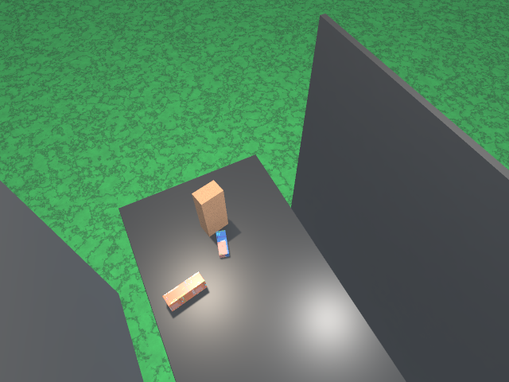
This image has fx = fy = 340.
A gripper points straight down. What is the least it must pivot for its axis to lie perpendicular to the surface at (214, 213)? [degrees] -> 90 degrees.
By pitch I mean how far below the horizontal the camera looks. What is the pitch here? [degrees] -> 56 degrees.
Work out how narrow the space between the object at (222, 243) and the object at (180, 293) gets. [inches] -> 3.5 in.
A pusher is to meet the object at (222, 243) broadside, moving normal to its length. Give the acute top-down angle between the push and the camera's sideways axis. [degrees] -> 10 degrees.
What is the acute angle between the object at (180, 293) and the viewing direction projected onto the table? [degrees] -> 54 degrees.
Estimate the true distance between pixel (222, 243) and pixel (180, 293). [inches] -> 8.5 in.
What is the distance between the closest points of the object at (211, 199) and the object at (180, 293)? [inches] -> 5.8 in.
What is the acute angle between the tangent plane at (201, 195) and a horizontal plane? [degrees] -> 0 degrees.
